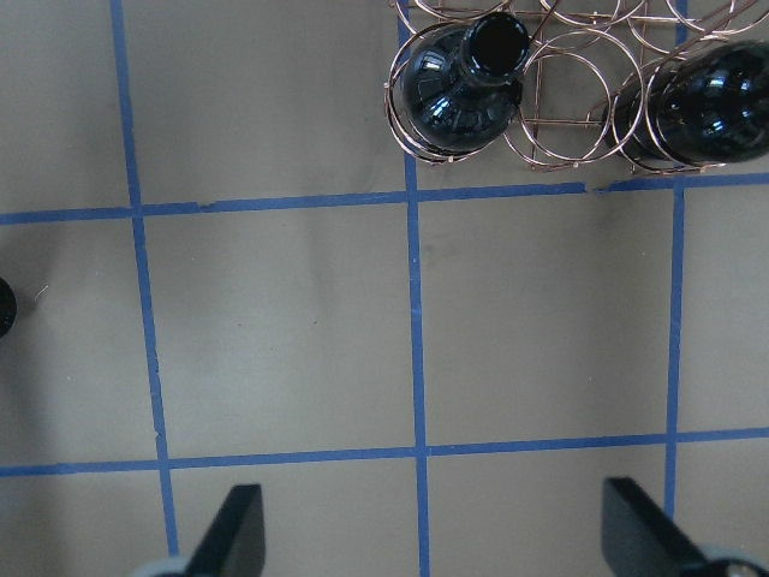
What's the remaining forward stroke to the bottle @ 709,105?
[a] 330 mm
[b] 180 mm
[c] 603 mm
[d] 99 mm
[b] 180 mm
What's the horizontal offset of the bottle @ 709,105 from the tool tip in this view?
[a] 178 mm right
[b] 178 mm left
[a] 178 mm right
on the wrist cam picture how far up or down is the bottle @ 709,105 from where the fingers aim
[a] 151 mm up
[b] 151 mm down
[a] 151 mm up
